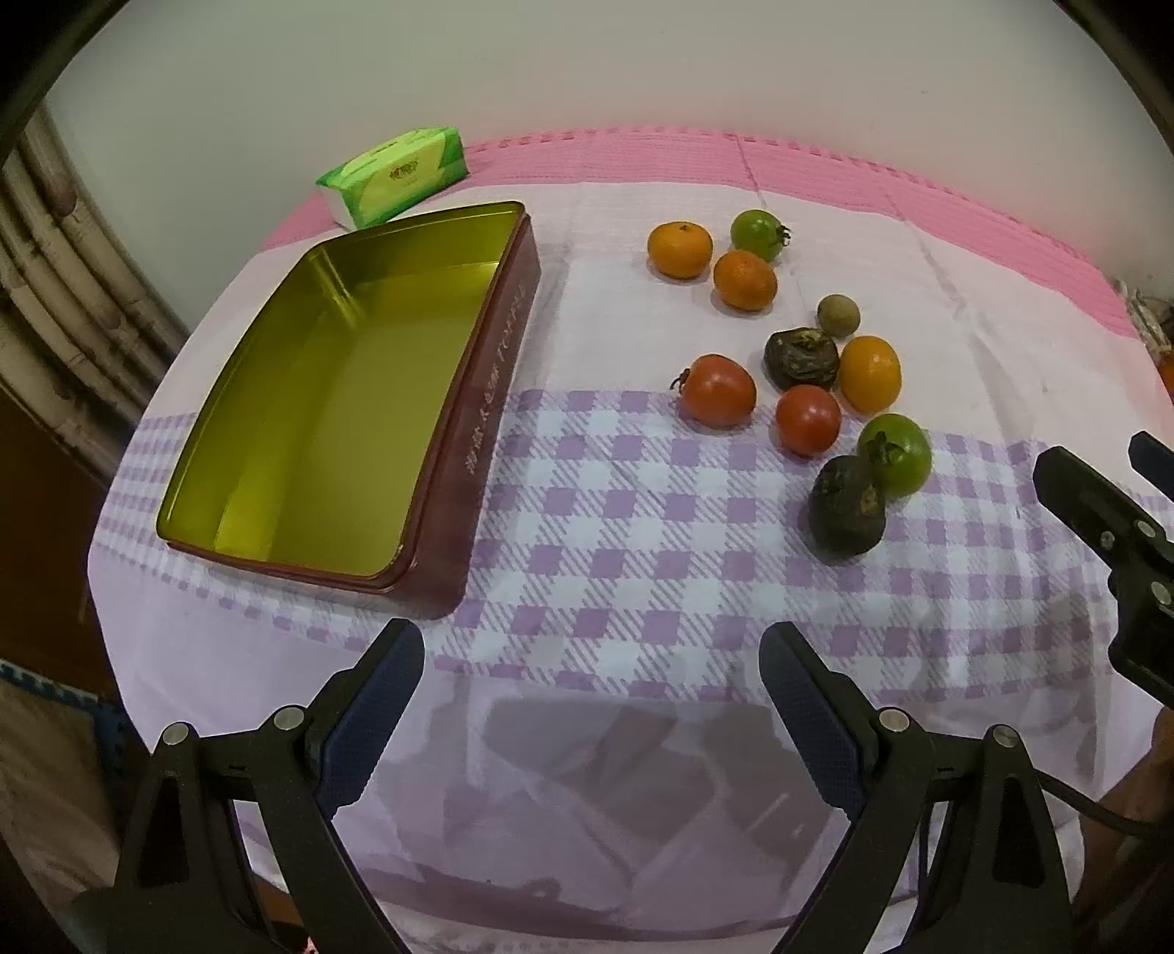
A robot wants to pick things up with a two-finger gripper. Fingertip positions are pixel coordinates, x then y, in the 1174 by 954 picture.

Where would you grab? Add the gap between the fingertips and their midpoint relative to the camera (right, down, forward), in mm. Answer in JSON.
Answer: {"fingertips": [[638, 257], [720, 261]], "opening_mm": 52, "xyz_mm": [56, -147, 250]}

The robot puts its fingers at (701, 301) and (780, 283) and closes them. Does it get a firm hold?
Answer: Yes

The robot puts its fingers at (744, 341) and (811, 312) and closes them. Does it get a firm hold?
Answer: No

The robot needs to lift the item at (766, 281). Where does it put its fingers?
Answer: [[694, 282], [793, 304]]

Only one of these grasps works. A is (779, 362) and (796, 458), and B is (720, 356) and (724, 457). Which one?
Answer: B

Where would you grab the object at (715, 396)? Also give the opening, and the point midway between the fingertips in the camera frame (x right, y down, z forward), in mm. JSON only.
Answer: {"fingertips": [[696, 346], [741, 468]], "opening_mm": 73, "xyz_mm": [59, -43, 199]}

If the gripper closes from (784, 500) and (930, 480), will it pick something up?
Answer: Yes

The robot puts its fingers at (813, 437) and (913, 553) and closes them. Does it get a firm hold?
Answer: No

